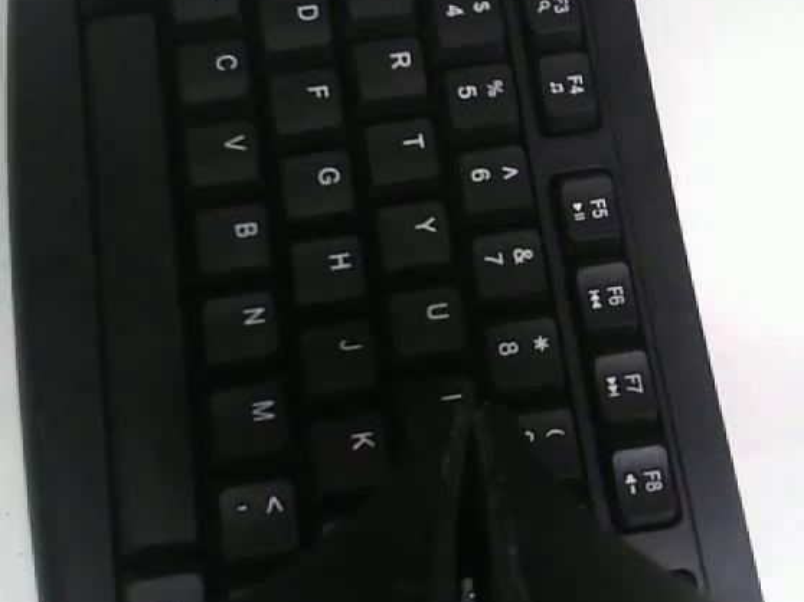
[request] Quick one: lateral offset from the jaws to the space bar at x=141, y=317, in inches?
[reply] Looks like 2.6 in to the left.
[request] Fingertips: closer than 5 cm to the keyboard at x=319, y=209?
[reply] no
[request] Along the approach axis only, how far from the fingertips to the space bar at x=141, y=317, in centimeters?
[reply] 3.6 cm more.
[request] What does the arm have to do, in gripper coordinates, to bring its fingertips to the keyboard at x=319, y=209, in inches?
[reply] It's 1.2 in to the left, 1.5 in up and 1.8 in forward.
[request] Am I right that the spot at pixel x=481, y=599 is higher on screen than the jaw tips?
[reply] No.
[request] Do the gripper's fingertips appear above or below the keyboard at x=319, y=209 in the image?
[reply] The gripper's fingertips appear below the keyboard at x=319, y=209 in the image.
